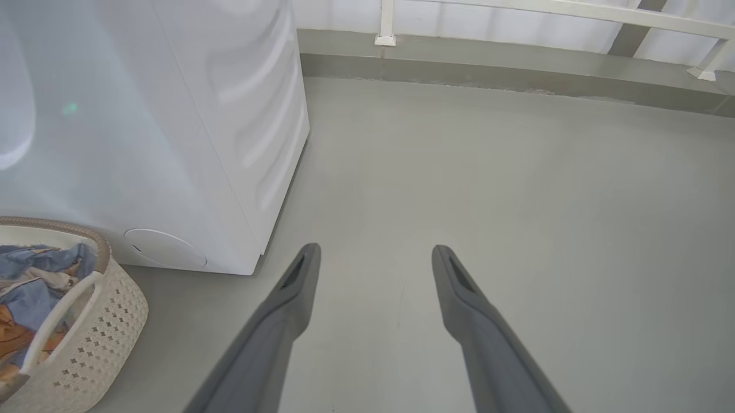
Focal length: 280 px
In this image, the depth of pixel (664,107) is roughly 78.7 centimetres.
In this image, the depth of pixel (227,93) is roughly 30.9 centimetres.
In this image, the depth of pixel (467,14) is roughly 91.1 centimetres.
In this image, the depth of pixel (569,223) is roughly 49.7 centimetres.
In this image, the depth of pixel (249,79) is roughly 35.2 centimetres.
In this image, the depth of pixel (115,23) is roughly 17.2 centimetres.
